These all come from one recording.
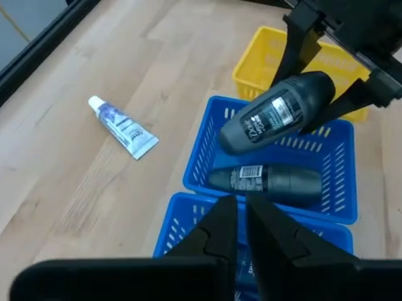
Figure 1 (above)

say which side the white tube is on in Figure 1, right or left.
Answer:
Left
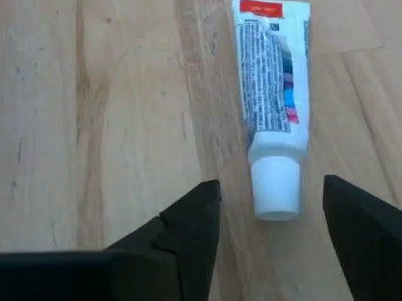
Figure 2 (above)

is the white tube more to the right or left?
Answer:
Right
